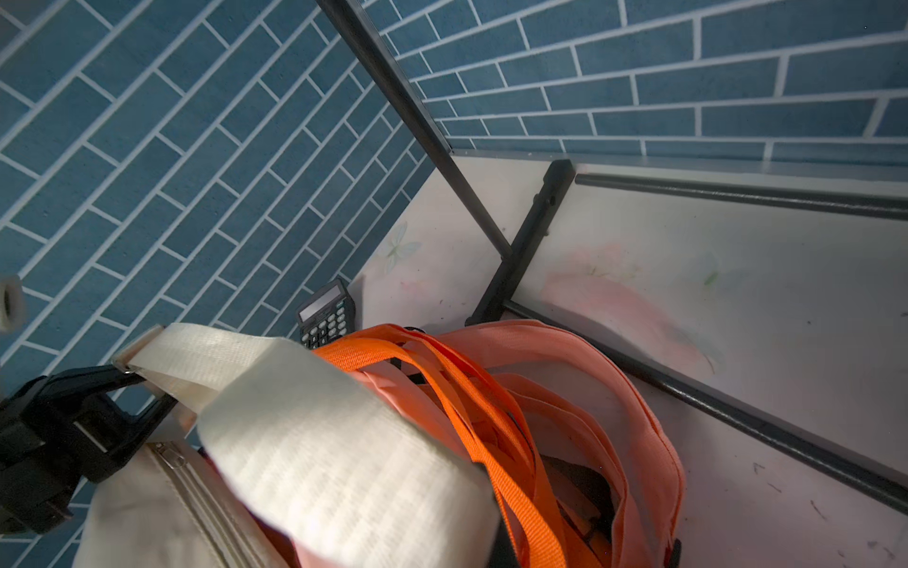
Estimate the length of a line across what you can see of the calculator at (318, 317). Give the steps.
Real size ≈ 11.4 cm
Edges: (299, 327), (353, 300)
Size in the image = √((353 − 299)² + (327 − 300)²) = 60 px
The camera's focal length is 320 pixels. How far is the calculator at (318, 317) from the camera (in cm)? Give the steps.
Distance from the camera = focal length × real size ÷ size in the image = 320 × 11.4 ÷ 60 = 60.8 cm
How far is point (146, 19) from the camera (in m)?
0.409
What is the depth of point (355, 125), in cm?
60.3
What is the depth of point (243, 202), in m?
0.531
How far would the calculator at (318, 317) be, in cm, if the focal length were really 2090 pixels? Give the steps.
Distance from the camera = focal length × real size ÷ size in the image = 2090 × 11.4 ÷ 60 = 397.1 cm
